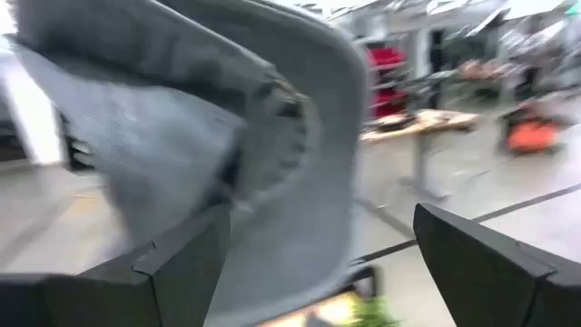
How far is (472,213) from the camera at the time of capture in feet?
8.470

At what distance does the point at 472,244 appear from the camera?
0.075 metres

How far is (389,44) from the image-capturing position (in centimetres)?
557.3

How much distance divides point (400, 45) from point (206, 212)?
20.777 ft

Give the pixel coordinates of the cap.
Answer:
(227, 136)

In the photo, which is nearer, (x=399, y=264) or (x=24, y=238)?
(x=399, y=264)

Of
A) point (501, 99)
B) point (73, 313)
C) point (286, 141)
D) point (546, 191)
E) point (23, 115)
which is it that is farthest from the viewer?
point (501, 99)

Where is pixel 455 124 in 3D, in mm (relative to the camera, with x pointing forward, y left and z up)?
(2689, -1513, 382)

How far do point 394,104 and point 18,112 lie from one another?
20.857 ft

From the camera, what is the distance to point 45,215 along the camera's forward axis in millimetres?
3687

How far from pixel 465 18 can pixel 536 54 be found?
146.2 cm

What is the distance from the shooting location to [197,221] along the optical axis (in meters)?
0.088

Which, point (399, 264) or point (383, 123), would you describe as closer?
point (399, 264)

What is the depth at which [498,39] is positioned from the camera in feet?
17.848

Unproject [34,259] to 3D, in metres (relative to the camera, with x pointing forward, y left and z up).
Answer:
(2.718, 2.420, -0.874)

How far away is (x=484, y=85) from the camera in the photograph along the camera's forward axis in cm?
571.6

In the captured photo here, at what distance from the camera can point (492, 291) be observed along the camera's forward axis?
0.227ft

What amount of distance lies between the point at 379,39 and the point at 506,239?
6196 mm
